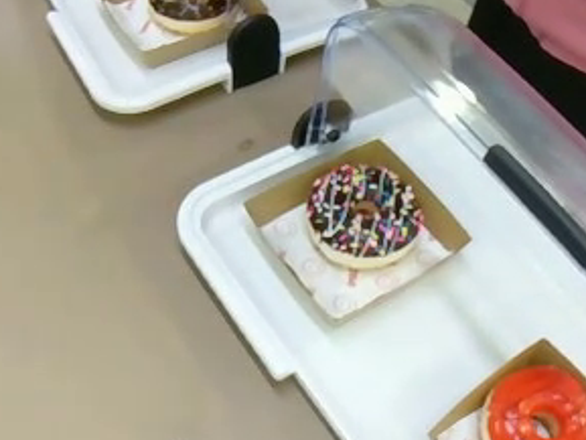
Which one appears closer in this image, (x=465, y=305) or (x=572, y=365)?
(x=572, y=365)

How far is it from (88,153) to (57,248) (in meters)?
0.103

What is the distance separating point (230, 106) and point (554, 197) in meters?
0.378

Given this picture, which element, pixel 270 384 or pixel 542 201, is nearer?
pixel 542 201

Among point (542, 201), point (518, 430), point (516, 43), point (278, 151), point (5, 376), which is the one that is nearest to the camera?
point (542, 201)

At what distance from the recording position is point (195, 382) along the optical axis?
21.14 inches

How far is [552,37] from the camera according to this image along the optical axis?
0.803 m

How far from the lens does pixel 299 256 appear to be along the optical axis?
1.901 feet

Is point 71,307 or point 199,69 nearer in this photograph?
point 71,307

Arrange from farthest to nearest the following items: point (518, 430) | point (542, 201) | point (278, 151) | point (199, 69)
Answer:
point (199, 69)
point (278, 151)
point (518, 430)
point (542, 201)

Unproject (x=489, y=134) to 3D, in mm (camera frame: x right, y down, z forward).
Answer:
(119, -53, 437)

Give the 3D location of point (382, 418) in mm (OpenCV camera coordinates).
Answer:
(63, 144, 519)

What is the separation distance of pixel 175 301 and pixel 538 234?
31.9cm

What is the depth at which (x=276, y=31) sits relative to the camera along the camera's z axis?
2.261 feet

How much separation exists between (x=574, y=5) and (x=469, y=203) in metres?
0.284

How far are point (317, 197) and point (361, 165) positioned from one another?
0.202ft

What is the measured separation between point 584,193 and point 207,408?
304 mm

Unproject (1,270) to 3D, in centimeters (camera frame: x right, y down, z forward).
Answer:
(-24.5, 3.9, 58.3)

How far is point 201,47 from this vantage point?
721 millimetres

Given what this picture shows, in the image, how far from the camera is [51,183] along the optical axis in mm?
636

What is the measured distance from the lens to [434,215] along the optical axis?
604 mm

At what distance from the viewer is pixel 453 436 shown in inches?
20.06

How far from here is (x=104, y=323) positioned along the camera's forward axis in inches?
22.07
